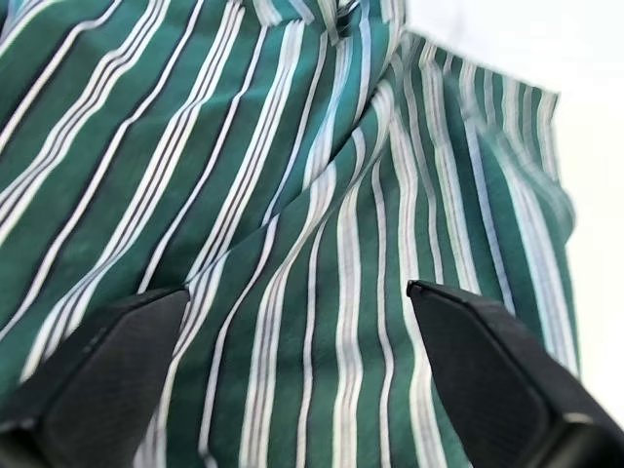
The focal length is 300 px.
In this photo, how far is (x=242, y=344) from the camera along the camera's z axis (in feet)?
0.364

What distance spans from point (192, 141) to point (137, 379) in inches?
3.88

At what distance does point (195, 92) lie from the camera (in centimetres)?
14.2

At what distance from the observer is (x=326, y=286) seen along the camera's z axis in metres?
0.128

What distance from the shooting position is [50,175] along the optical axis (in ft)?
0.357

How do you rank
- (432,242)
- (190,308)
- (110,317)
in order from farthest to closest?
(432,242) > (190,308) > (110,317)

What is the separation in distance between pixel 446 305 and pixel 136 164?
0.409 ft

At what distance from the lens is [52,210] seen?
106 millimetres

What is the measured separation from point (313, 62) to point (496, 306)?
0.502 ft

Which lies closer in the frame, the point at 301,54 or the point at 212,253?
the point at 212,253

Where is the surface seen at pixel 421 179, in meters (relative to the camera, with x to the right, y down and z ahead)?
(0.064, -0.043, 0.169)

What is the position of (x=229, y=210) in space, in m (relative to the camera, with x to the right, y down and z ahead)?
(-0.033, -0.019, 0.124)

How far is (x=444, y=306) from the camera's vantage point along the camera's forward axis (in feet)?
0.257

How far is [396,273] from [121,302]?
0.368 ft

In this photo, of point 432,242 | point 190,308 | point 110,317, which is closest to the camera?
point 110,317

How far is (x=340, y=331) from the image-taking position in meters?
0.123

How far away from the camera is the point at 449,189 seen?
17.3 centimetres

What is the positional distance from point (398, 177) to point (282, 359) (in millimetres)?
112

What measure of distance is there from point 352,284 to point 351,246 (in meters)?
0.018

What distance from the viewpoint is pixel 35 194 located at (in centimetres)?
10.5

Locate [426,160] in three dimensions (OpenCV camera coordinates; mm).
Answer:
(70, -57, 176)

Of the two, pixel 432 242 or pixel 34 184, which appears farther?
pixel 432 242
